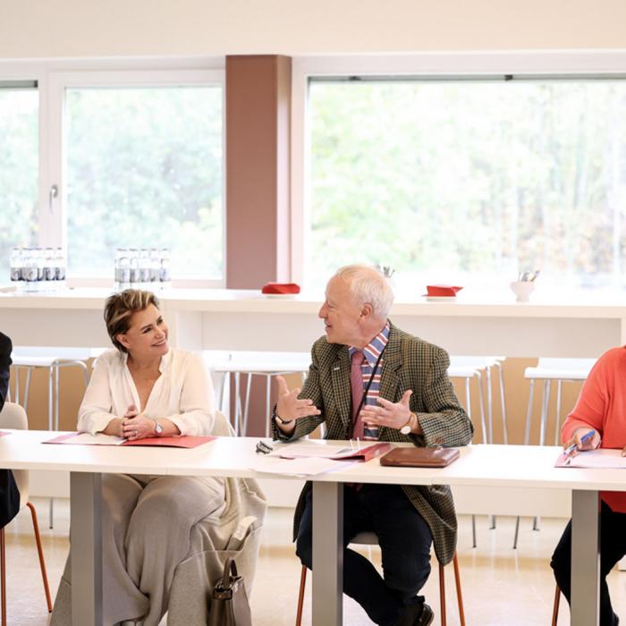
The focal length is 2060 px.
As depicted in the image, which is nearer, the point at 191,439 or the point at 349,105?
the point at 191,439

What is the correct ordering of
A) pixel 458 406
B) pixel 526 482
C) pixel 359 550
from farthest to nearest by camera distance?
pixel 359 550
pixel 458 406
pixel 526 482

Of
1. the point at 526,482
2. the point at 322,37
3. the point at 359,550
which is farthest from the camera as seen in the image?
the point at 322,37

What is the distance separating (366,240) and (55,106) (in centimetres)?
191

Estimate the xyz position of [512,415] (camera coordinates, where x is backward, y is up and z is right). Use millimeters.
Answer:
(-11218, -556, 1086)

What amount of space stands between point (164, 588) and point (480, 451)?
1.02 metres

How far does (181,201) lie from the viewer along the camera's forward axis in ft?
38.4

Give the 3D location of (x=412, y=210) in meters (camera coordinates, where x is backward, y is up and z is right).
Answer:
(-11.52, 0.57, 0.56)

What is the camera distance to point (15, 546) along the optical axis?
28.4 feet

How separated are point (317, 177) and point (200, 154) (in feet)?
2.20

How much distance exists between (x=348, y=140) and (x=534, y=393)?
1760 mm

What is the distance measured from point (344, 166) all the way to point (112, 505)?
570 centimetres

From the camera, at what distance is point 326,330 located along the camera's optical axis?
615cm

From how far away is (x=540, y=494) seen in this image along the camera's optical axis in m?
8.69

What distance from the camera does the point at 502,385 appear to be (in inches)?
413

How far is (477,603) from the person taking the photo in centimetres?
741

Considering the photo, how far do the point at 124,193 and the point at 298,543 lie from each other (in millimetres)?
6021

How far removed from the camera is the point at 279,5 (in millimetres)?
10764

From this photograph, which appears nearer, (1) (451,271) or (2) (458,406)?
(2) (458,406)

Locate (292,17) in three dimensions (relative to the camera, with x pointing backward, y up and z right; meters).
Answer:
(-10.75, 1.54, -0.10)

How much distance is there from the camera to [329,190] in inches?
456

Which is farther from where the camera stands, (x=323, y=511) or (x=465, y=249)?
(x=465, y=249)

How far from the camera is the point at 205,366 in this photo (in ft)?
21.8
